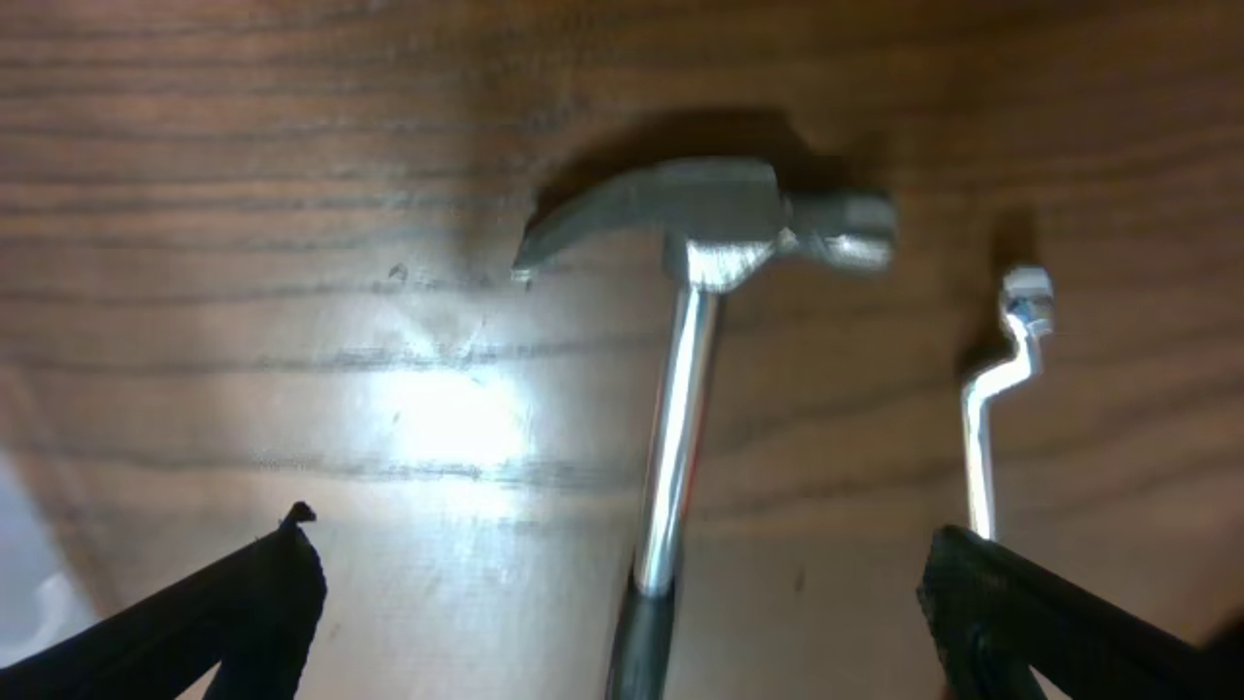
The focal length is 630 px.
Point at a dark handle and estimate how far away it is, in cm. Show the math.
Location: (646, 621)
Endpoints: (615, 639), (669, 648)
Size in the image = √((669 − 615)² + (648 − 639)²) = 55 px
Actual size ≈ 1.5 cm
Depth = focal length × actual size ÷ size in the image = 630 × 1.5 ÷ 55 = 17.2 cm
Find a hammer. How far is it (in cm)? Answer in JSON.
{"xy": [731, 222], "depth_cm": 11.0}
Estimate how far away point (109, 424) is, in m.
0.144
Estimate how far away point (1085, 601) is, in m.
0.070
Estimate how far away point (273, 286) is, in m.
0.129
